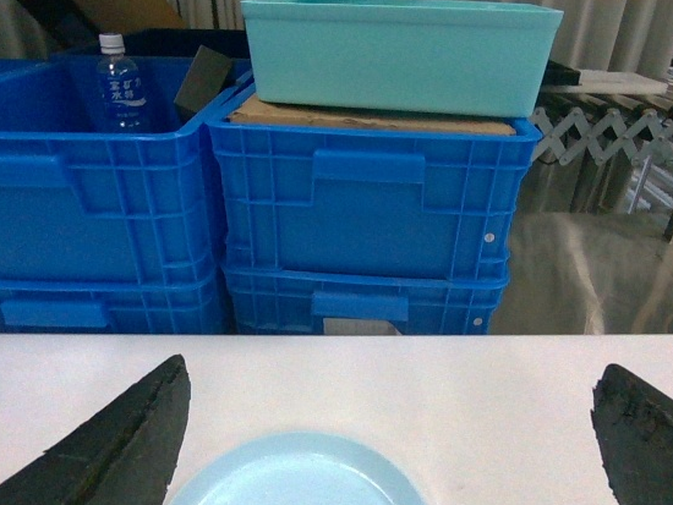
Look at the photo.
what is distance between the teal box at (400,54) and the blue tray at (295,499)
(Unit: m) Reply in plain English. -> The straight-line distance between the teal box at (400,54) and the blue tray at (295,499) is 0.412 m.
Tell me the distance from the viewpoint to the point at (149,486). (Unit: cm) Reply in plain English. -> The estimated depth of the point at (149,486) from the camera is 8.3 cm.
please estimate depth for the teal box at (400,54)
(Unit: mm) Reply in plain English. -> In this image, the depth of the teal box at (400,54) is roughly 489 mm.
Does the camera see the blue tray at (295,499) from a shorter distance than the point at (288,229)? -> Yes.
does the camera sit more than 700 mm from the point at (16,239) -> No.
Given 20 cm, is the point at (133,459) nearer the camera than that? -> Yes.
